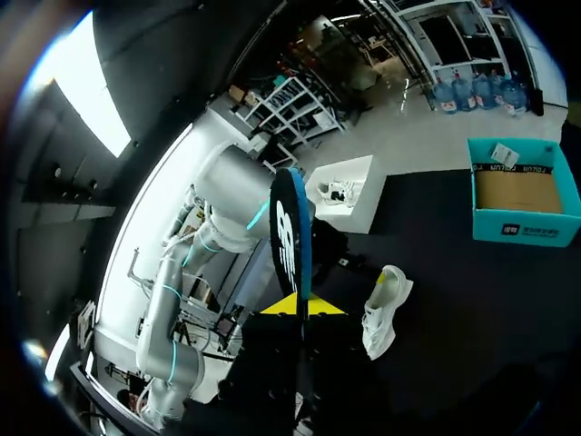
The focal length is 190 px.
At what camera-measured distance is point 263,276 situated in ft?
3.51

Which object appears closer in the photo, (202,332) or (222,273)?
(222,273)

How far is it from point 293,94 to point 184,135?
9.366ft

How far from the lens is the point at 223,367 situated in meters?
1.98

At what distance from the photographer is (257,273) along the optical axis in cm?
114.4

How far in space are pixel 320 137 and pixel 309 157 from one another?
2.103 feet

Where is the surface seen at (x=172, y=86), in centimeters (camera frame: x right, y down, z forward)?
(-281.5, -293.3, 253.7)

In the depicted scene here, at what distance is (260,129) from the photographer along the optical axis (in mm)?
4016

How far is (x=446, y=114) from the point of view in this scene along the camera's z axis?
1.64 meters

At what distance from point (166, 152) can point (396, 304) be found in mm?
5035

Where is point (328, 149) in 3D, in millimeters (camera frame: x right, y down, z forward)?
(451, -1349, 3268)

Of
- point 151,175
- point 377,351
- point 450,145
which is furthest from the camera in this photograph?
point 151,175

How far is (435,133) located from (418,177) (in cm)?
170.1

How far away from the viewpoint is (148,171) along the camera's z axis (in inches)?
129.05

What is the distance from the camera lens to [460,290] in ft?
1.21

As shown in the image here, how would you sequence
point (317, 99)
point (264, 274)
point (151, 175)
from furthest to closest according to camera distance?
point (151, 175)
point (317, 99)
point (264, 274)

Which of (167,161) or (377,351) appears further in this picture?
(167,161)

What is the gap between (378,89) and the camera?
3.39 metres

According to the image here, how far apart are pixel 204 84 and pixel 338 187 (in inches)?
193.11

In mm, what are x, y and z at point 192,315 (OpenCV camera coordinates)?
(-1236, 1021, 1674)

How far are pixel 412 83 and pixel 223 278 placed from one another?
14.548 feet

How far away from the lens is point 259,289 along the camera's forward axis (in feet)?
3.40

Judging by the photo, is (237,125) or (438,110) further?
(237,125)
